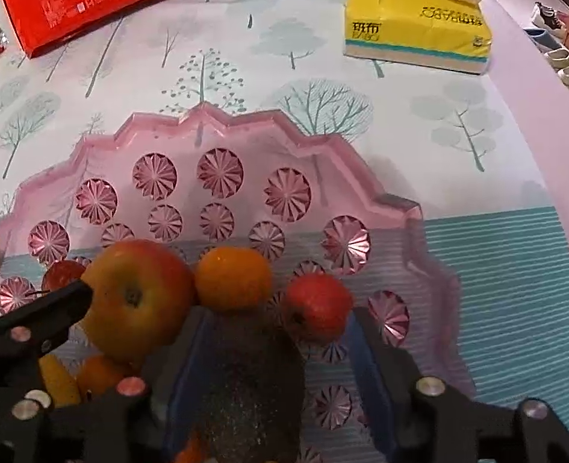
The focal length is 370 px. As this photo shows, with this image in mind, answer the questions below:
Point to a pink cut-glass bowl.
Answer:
(212, 119)

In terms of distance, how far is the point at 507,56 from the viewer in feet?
0.987

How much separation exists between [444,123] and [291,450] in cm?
25.2

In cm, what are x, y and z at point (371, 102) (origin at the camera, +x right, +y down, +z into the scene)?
(7.1, -10.5, 28.3)

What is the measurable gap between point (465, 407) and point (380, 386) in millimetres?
22

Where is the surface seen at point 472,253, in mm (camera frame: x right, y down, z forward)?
(120, 15, 214)

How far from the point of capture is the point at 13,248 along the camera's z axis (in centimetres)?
18.6

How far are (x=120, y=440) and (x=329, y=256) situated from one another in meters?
0.143

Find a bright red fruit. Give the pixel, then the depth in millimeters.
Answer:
[317, 308], 160 millimeters

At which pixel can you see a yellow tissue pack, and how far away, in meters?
[416,28], 0.265 meters

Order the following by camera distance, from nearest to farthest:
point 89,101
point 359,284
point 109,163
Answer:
point 359,284
point 109,163
point 89,101

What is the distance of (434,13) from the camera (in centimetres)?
25.8

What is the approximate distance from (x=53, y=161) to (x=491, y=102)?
0.404 metres

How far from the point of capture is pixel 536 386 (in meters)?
0.169

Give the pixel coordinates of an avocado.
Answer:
(251, 396)

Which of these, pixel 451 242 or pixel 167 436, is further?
pixel 451 242

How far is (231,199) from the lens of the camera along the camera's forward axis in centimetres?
21.2

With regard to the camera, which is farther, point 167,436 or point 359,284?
point 359,284

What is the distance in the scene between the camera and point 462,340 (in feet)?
0.623

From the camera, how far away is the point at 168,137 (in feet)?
0.677

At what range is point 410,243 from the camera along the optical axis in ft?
0.507
